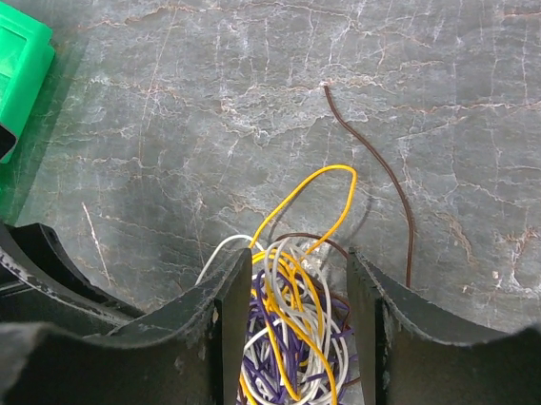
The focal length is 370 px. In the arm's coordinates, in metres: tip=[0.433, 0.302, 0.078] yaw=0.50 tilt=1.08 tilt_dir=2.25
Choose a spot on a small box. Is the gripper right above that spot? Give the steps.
Small box: at (26, 51)
Where the gripper would land: (334, 263)
Gap right in the picture ≈ -0.211 m
Gap up in the picture ≈ 0.152 m
Picture right, in the arm's axes = (cos(yaw), sin(yaw)) = (cos(0.50), sin(0.50)) = (0.878, 0.479)
Picture up, in the arm's axes = (-sin(yaw), cos(yaw)) = (-0.479, 0.878)
Move = gap right × picture right + gap up × picture up = -0.211 × (0.878, 0.479) + 0.152 × (-0.479, 0.878) = (-0.258, 0.032) m
Goal = tip + move = (0.433, 0.302) + (-0.258, 0.032) = (0.175, 0.334) m
Distance to move = √((-0.258)² + 0.032²) = 0.260 m
Lined up (within 0.02 m)? 0.260 ≥ 0.02, so no
